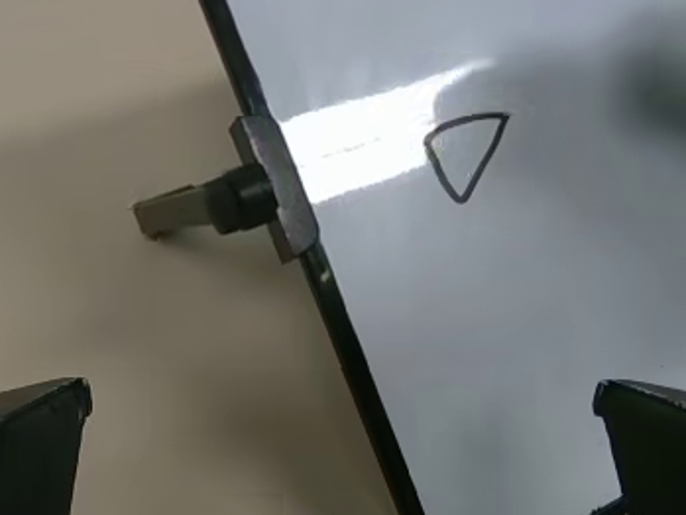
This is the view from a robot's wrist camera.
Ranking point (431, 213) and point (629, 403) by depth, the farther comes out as point (431, 213).
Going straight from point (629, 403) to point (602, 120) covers 11.8 centimetres.
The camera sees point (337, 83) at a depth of 18.0 centimetres.
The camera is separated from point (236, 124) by 17.0 centimetres.
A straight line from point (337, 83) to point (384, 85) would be 1.2 centimetres long.
